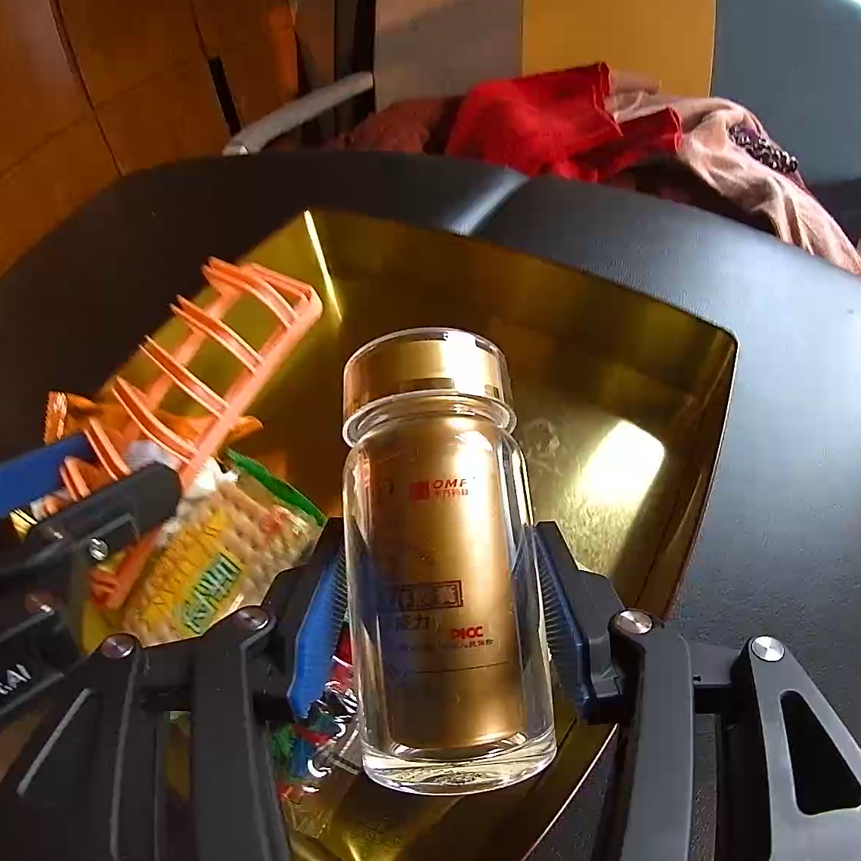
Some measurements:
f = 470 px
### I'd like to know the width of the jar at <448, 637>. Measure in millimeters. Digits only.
42

